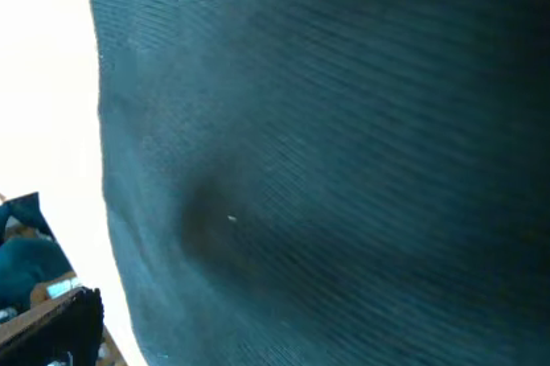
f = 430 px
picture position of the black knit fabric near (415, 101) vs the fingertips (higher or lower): higher
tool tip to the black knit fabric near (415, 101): 5.6 cm
